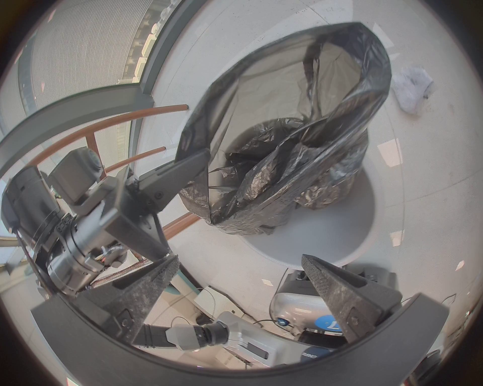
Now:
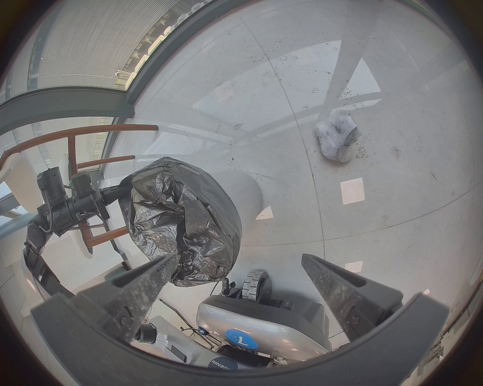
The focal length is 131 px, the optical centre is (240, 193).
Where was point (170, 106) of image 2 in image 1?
[199, 78]
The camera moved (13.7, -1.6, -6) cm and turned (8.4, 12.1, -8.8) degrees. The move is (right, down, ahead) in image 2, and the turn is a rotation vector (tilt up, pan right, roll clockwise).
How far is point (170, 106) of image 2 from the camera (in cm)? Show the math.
Match in image 1: (199, 78)
Lens distortion: too large to triangulate
Estimated depth ≈ 47.2 cm
